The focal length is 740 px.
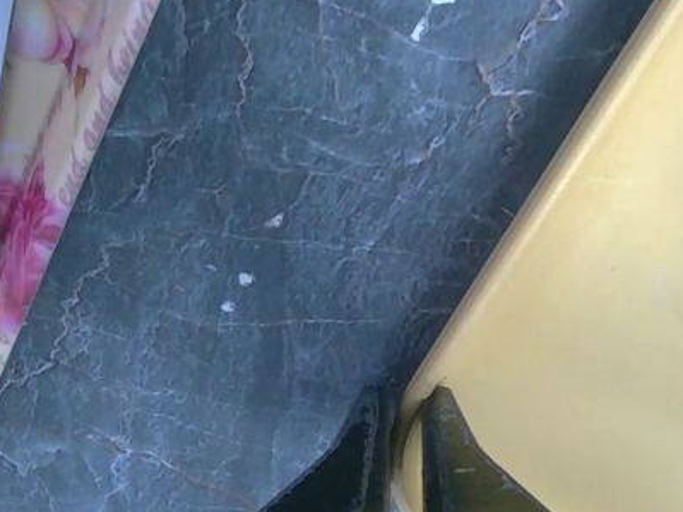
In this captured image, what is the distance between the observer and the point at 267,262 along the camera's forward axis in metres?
0.139

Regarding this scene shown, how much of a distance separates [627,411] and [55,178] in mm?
115

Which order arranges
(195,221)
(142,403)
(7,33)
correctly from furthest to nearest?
(142,403)
(195,221)
(7,33)

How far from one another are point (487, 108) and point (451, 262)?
0.029m

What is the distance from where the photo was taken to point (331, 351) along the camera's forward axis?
5.80 inches

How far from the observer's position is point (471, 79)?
12.0 cm

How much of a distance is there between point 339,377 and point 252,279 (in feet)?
0.090

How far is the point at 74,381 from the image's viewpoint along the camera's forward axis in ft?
0.510

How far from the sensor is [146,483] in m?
0.168

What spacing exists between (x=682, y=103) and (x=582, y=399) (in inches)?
2.44

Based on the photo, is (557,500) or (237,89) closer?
(237,89)

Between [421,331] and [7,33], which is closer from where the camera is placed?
[7,33]

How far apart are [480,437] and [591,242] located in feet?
0.161

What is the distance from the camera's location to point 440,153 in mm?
127

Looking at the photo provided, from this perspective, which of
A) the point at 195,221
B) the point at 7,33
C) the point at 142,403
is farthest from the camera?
the point at 142,403

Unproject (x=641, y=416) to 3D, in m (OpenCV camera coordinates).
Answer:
(0.063, 0.034, 0.147)

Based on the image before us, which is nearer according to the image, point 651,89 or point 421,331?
point 651,89

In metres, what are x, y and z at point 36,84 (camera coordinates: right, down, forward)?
(-0.047, -0.026, 0.123)

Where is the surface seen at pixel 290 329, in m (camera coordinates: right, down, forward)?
(-0.010, 0.015, 0.146)

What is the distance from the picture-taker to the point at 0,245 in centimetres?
13.5

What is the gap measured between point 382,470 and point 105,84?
66 millimetres

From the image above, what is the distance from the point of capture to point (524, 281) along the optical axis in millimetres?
136

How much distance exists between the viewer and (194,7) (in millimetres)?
119
